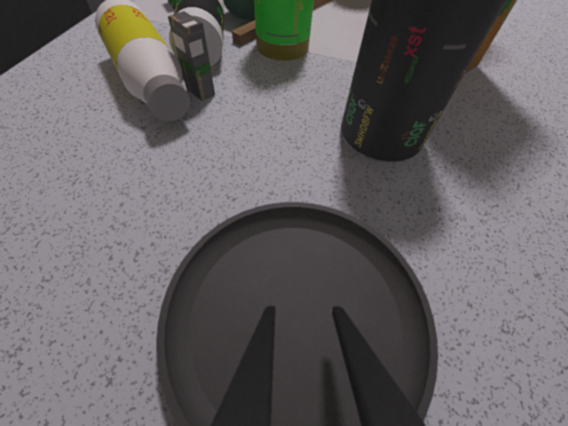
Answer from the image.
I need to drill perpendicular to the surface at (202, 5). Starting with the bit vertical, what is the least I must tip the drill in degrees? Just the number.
21

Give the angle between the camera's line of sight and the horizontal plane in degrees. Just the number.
56

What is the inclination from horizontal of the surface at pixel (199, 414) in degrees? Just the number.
39

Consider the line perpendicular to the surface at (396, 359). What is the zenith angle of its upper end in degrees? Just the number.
0

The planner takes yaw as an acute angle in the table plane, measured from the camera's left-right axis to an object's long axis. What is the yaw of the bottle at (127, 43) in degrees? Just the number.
59

